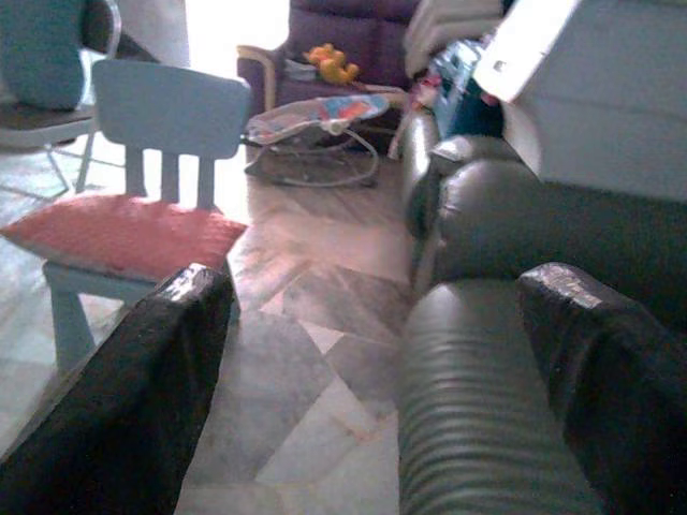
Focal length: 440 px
<question>How far does the camera sit from the dark sofa at (483,355)? Roughly is fine. Write numbers in words.</question>
<answer>Fifty-four centimetres.</answer>
<question>What's the straight distance from point (464,108) over to the dark sofa at (483,355)? Roughly is fine. Write numbers in words.</question>
<answer>Sixty-nine centimetres.</answer>
<question>Please tell me the depth of point (217,430) as seen from the camera. Roughly is fine. Write numbers in words.</question>
<answer>Ninety-one centimetres.</answer>
<question>How much is the distance from point (535,193) to point (576,453)? Roughly is fine. Write numbers in words.</question>
<answer>Sixty-seven centimetres.</answer>
<question>Pick the farther one: point (516,112) or point (464,108).</question>
<answer>Point (464,108).</answer>
<question>What's the camera depth reading for point (199,288)? Roughly is fine. Write numbers in words.</question>
<answer>Eight centimetres.</answer>
<question>I want to know how far point (547,310) is from the camera. Roughly is fine. Write numbers in words.</question>
<answer>Nine centimetres.</answer>
